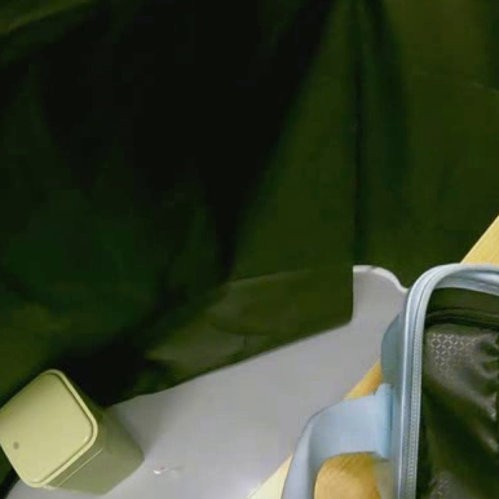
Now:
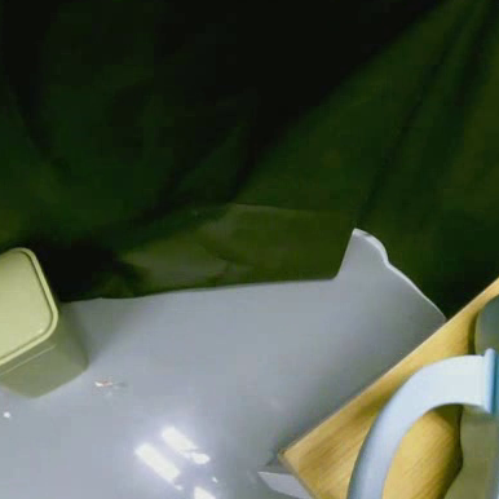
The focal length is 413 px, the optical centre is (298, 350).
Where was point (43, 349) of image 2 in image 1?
[93, 453]
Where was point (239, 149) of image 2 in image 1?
[208, 233]
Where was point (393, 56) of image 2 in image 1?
[309, 100]
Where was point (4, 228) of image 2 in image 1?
[26, 359]
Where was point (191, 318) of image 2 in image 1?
[228, 394]
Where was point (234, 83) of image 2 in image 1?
[169, 181]
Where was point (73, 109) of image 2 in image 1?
[35, 250]
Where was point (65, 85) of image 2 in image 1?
[17, 235]
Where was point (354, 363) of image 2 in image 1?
hidden
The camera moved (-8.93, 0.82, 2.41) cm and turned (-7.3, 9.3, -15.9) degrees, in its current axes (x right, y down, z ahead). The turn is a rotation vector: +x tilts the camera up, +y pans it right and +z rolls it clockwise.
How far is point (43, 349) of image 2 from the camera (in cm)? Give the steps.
In image 1: (93, 453)
Lens distortion: too large to triangulate
Estimated depth: about 58.3 cm
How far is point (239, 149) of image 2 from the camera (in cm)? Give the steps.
In image 1: (208, 233)
Lens distortion: too large to triangulate
Estimated depth: about 62.1 cm
